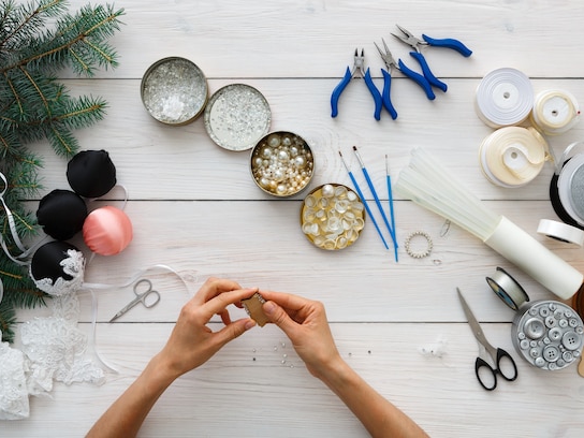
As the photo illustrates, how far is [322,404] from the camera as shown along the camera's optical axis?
126 cm

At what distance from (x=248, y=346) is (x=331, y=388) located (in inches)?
8.6

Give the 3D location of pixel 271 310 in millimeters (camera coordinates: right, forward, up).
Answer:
(-43, 1097, -187)

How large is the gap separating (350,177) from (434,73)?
12.6 inches

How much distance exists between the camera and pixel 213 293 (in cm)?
116

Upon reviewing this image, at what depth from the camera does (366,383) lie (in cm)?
119

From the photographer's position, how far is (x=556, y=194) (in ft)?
4.10

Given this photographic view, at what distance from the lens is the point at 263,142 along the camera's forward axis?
1233mm

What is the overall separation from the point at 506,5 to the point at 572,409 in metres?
0.96

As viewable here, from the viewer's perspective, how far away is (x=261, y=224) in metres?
1.28

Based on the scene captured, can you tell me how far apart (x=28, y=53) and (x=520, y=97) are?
113 centimetres

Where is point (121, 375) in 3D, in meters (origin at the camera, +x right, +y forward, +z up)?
(-0.40, 1.26, -0.37)

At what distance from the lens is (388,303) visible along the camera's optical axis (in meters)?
1.27

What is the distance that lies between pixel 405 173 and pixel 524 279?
38 cm

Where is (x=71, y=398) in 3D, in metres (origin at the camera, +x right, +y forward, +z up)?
(-0.52, 1.26, -0.42)

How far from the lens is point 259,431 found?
1.26 meters

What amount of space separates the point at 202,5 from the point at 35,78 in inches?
16.5

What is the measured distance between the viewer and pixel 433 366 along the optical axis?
4.16ft
